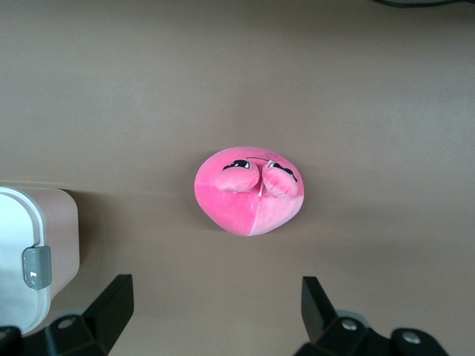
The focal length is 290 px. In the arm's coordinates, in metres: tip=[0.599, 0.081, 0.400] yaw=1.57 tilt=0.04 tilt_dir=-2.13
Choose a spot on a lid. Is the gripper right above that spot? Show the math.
Lid: at (25, 257)
Where the gripper would land: (236, 203)
Error right in the picture ≈ -0.314 m
Error up in the picture ≈ -0.077 m
Picture right, in the arm's axes = (cos(yaw), sin(yaw)) = (cos(1.57), sin(1.57)) = (0.001, 1.000)
Picture up, in the arm's axes = (-sin(yaw), cos(yaw)) = (-1.000, 0.001)
Move = error right · picture right + error up · picture up = -0.314 · (0.001, 1.000) + (-0.077) · (-1.000, 0.001) = (0.077, -0.314) m
New position = tip + move = (0.599, 0.081) + (0.077, -0.314) = (0.676, -0.233) m
Length of the move = √(0.077² + (-0.314)²) = 0.323 m
Lined up (within 0.02 m)? 0.323 ≥ 0.02, so no
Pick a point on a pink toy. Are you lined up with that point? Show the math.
Pink toy: at (248, 188)
Where the gripper would land: (236, 203)
Error right in the picture ≈ 0.017 m
Error up in the picture ≈ 0.027 m
Picture right, in the arm's axes = (cos(yaw), sin(yaw)) = (cos(1.57), sin(1.57)) = (0.001, 1.000)
Picture up, in the arm's axes = (-sin(yaw), cos(yaw)) = (-1.000, 0.001)
Move = error right · picture right + error up · picture up = 0.017 · (0.001, 1.000) + 0.027 · (-1.000, 0.001) = (-0.027, 0.017) m
New position = tip + move = (0.599, 0.081) + (-0.027, 0.017) = (0.572, 0.098) m
Length of the move = √((-0.027)² + 0.017²) = 0.032 m
Lined up (within 0.02 m)? 0.032 ≥ 0.02, so no
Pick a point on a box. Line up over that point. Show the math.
Box: at (38, 216)
Where the gripper would land: (236, 203)
Error right in the picture ≈ -0.301 m
Error up in the picture ≈ -0.019 m
Picture right, in the arm's axes = (cos(yaw), sin(yaw)) = (cos(1.57), sin(1.57)) = (0.001, 1.000)
Picture up, in the arm's axes = (-sin(yaw), cos(yaw)) = (-1.000, 0.001)
Move = error right · picture right + error up · picture up = -0.301 · (0.001, 1.000) + (-0.019) · (-1.000, 0.001) = (0.019, -0.301) m
New position = tip + move = (0.599, 0.081) + (0.019, -0.301) = (0.618, -0.220) m
Length of the move = √(0.019² + (-0.301)²) = 0.302 m
Lined up before the move (within 0.02 m)? 0.302 ≥ 0.02, so no
